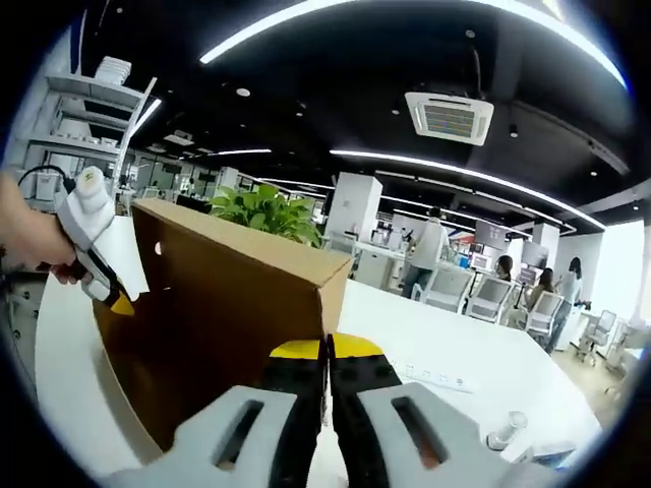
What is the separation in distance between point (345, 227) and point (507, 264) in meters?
4.27

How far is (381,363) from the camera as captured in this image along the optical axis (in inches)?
3.06

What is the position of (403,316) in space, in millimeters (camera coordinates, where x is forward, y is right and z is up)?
(690, 269, -268)

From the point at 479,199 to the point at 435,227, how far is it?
3454 mm

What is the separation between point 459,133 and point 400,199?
3.69 m

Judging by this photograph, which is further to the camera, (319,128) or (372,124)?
(319,128)

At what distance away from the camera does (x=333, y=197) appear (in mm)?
5863

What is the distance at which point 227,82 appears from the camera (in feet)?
7.52

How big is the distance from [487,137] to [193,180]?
7.08 m

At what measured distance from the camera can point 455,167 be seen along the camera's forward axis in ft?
10.85

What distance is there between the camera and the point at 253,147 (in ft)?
16.13

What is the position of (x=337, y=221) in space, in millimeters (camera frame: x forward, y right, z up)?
(5747, 272, 528)

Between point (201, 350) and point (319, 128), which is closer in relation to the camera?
point (201, 350)

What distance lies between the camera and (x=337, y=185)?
5.83 m

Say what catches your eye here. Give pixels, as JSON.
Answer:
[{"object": "box", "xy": [219, 336]}, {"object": "potted plant", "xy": [267, 211]}]

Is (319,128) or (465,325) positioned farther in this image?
(319,128)

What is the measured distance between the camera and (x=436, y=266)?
1.89 m

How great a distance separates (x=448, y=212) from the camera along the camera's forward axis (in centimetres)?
526.3
